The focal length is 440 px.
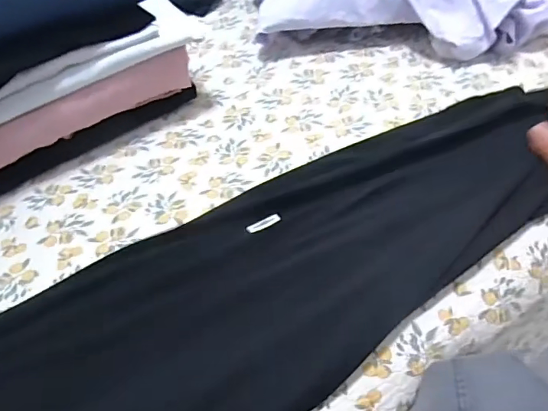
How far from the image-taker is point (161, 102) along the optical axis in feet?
1.845

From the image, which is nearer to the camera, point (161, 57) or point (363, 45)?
point (161, 57)

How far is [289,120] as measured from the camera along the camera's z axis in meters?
0.537

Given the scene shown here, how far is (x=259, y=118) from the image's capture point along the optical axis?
0.544 m

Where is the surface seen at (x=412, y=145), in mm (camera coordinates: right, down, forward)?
(147, -63, 499)

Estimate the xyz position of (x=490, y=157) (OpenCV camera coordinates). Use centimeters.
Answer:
(21.7, -4.6, 46.9)

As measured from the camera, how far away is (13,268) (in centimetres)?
40.4

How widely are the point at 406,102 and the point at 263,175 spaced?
0.658 feet

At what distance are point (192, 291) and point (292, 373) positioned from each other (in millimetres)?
105

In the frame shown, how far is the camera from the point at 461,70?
59.3cm

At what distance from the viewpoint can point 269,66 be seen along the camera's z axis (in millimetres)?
607

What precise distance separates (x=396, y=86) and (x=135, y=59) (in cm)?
31.1

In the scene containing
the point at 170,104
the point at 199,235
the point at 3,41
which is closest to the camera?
the point at 199,235

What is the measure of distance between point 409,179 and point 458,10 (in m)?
0.254

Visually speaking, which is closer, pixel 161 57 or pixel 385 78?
pixel 161 57

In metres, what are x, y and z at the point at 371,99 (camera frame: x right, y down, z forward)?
(0.115, -0.124, 0.556)

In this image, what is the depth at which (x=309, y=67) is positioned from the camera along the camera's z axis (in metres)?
0.600

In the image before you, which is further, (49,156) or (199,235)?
(49,156)

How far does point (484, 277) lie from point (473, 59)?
0.333 m

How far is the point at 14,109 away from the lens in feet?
1.426

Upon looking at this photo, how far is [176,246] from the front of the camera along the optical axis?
39.0cm

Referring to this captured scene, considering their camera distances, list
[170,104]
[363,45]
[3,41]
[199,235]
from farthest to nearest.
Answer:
1. [363,45]
2. [170,104]
3. [3,41]
4. [199,235]

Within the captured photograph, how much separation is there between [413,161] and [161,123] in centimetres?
29.4
